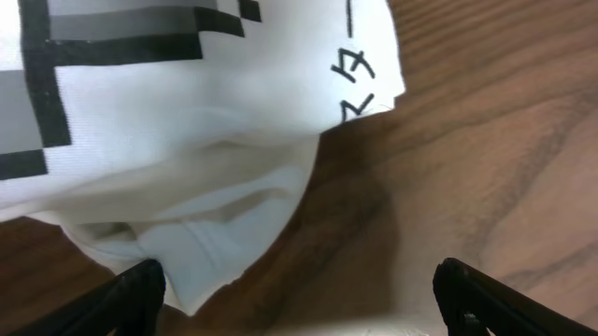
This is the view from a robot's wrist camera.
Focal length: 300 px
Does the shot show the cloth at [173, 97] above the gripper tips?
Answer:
Yes.
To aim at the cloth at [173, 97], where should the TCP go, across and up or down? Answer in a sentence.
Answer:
The end effector points straight at the cloth after shifting 3.0 centimetres to the left and 5.5 centimetres up.
